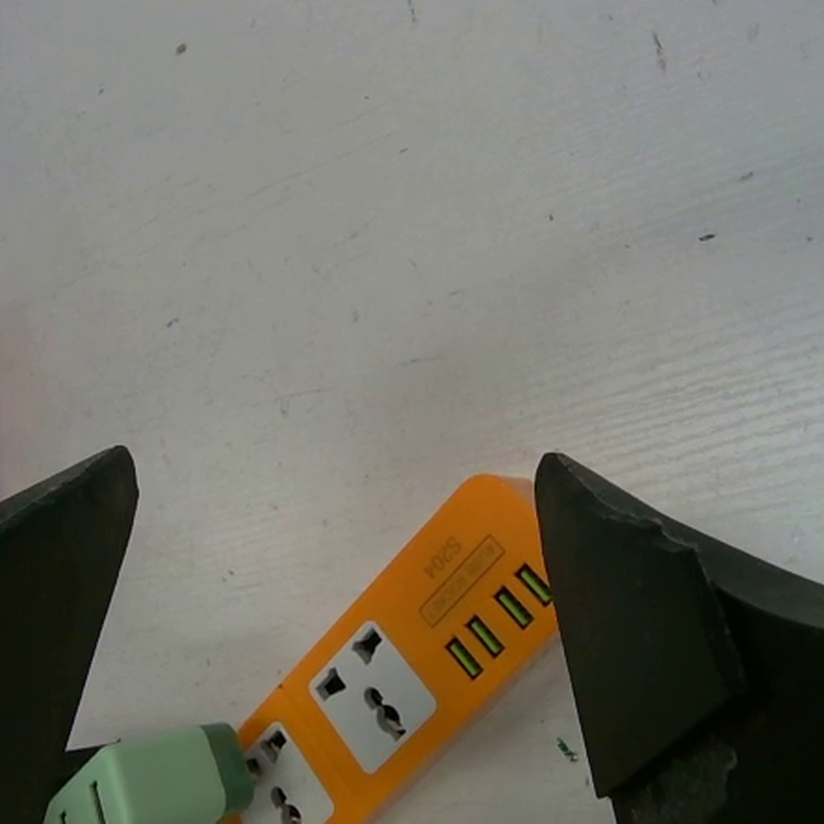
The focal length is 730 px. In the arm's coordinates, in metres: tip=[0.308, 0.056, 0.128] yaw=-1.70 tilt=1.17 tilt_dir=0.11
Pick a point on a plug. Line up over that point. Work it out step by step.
Plug: pixel (184, 776)
Spot straight below the gripper: (476, 497)
Gap right in the image ≈ -0.076 m
Gap up in the image ≈ -0.080 m
Image right, in the arm's axes = (cos(yaw), sin(yaw)) = (cos(-1.70), sin(-1.70)) = (-0.129, -0.992)
Image up, in the arm's axes = (-sin(yaw), cos(yaw)) = (0.992, -0.129)
Move = gap right × image right + gap up × image up = -0.076 × (-0.129, -0.992) + (-0.080) × (0.992, -0.129) = (-0.070, 0.086) m
New position = tip + move = (0.308, 0.056) + (-0.070, 0.086) = (0.238, 0.142) m
Length of the move = √((-0.070)² + 0.086²) = 0.111 m
Lined up before the move (within 0.02 m)? 0.111 ≥ 0.02, so no
